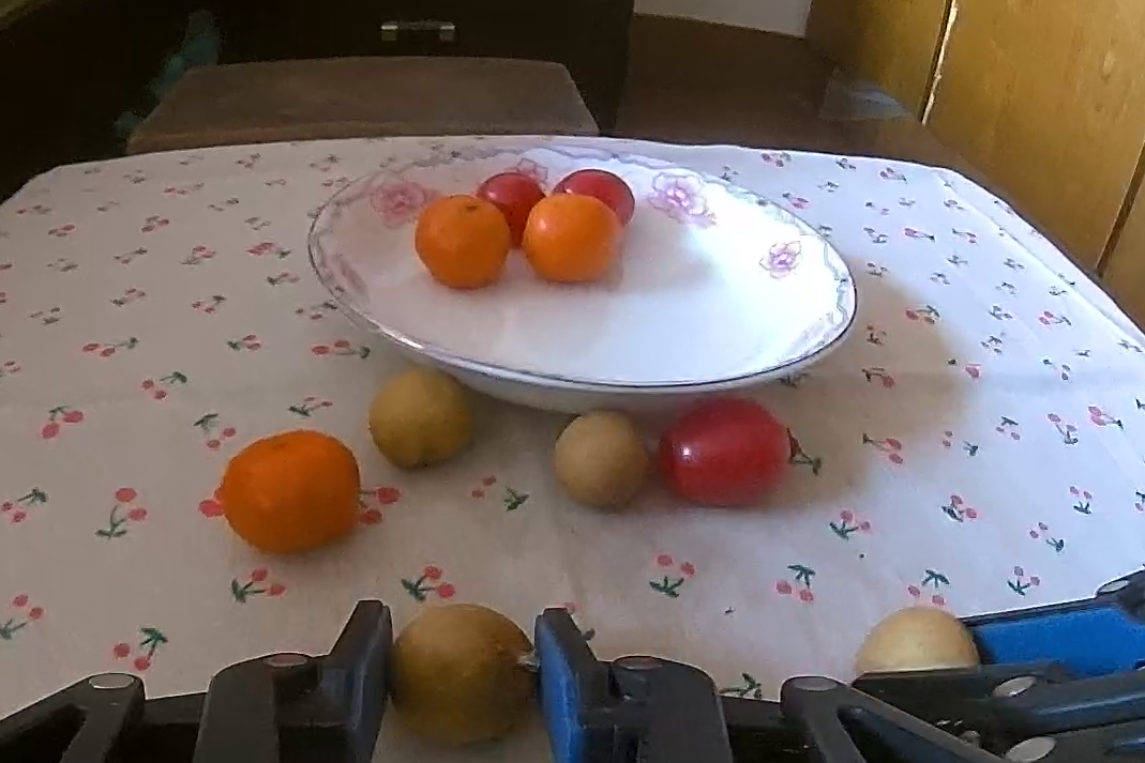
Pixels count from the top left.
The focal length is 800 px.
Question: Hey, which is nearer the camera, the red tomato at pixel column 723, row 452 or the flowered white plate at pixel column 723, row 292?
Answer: It's the red tomato.

